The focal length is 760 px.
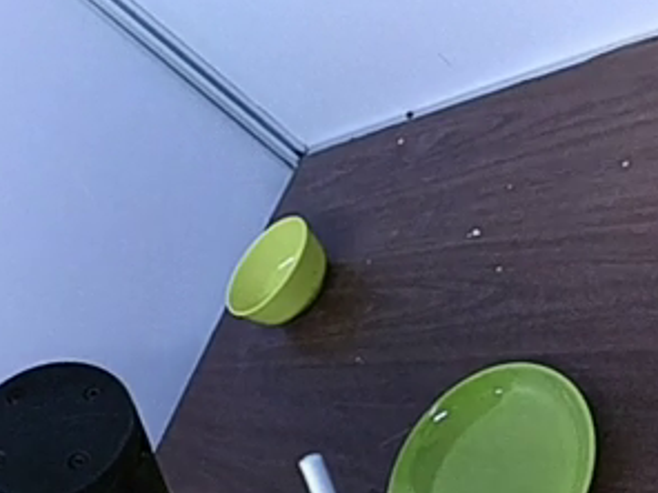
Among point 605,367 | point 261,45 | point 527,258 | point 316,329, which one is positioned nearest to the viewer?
point 605,367

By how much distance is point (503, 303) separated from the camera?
530 millimetres

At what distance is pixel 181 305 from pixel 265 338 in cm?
18.8

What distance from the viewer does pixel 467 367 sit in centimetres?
52.2

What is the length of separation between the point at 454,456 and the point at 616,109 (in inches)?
11.73

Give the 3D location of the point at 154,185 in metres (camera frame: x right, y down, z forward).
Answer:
(-0.211, -0.073, 0.896)

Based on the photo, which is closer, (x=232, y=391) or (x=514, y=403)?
(x=514, y=403)

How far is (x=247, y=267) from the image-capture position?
77.6 centimetres

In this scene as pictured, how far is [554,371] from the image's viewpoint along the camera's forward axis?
0.433m

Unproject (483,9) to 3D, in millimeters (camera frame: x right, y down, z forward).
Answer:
(143, -219, 667)

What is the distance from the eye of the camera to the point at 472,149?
67.9cm

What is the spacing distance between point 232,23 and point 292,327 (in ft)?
1.179

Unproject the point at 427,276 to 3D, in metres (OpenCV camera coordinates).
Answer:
(0.082, 0.025, 0.620)

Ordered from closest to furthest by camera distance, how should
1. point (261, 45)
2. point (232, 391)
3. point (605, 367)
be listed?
point (605, 367) → point (232, 391) → point (261, 45)

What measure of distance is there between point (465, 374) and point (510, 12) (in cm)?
34.0

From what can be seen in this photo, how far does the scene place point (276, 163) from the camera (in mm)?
1013

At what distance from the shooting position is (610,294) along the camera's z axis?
0.459m

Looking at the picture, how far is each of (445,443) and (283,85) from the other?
21.63 inches

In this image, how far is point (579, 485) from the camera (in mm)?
376

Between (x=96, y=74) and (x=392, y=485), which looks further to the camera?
(x=96, y=74)

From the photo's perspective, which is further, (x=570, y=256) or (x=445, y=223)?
(x=445, y=223)

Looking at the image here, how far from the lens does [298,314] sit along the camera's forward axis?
721mm

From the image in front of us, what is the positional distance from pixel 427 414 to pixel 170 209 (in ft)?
1.674
